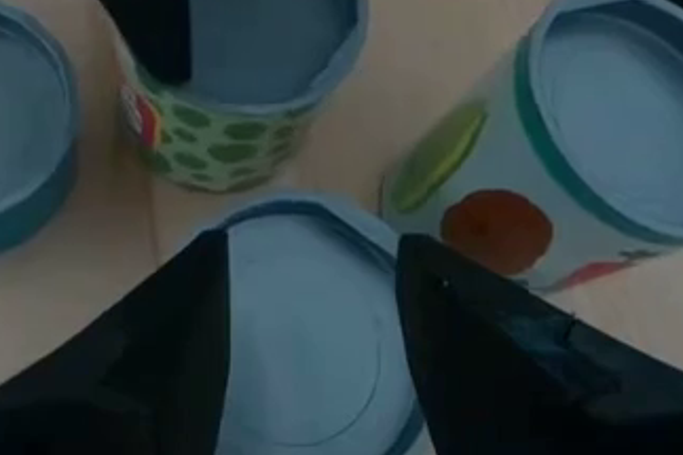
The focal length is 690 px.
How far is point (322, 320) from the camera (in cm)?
14.9
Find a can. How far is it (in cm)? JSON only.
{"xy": [599, 164], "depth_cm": 15.7}
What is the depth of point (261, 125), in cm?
16.6
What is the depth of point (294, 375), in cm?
14.3
